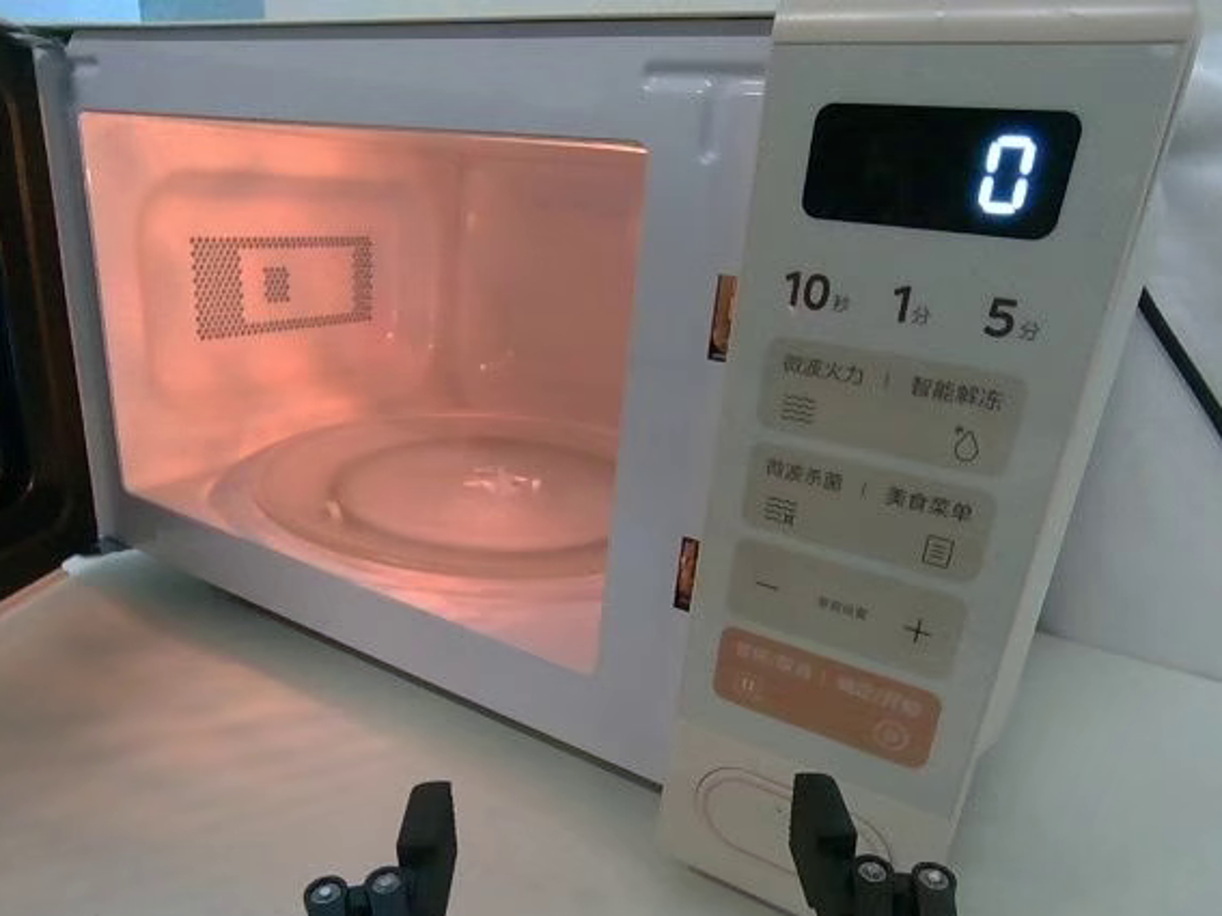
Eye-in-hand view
Based on the photo, the length of the digital display is estimated at 5.3 centimeters.
Looking through the camera, the beige keys is about 19.8 centimeters away.
Looking through the camera, the digital display is about 18.0 centimeters away.
